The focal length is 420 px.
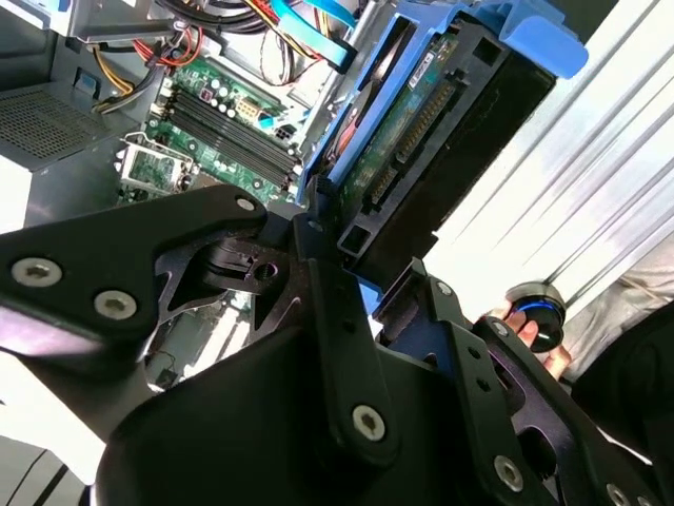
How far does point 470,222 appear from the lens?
0.447 m

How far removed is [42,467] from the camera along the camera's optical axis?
1.507 m

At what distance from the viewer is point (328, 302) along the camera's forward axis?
86 millimetres

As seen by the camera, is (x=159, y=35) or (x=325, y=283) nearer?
(x=325, y=283)

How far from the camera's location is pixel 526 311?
452 millimetres

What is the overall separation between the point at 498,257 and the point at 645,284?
0.411m

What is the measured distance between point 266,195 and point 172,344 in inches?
7.19

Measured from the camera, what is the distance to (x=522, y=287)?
0.471 metres

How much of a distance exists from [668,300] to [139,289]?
83.5 centimetres

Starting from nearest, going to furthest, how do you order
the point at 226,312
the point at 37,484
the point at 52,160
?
1. the point at 52,160
2. the point at 226,312
3. the point at 37,484

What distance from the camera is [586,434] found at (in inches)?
3.57

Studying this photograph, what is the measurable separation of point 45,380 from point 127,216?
0.035 meters

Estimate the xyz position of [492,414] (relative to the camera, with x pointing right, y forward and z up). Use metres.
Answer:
(0.030, 0.080, -0.032)

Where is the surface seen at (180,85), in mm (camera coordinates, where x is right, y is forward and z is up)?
(-147, 394, 157)

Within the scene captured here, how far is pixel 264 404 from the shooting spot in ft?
0.221

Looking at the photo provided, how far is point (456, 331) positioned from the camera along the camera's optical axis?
0.100 meters

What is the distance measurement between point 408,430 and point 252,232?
0.200 ft

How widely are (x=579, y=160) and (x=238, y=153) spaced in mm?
334

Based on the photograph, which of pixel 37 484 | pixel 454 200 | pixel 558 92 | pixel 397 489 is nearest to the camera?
pixel 397 489

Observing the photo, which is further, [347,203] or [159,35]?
[159,35]

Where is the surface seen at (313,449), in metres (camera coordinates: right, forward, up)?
(-0.003, 0.065, -0.031)

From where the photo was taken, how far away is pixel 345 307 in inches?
3.47
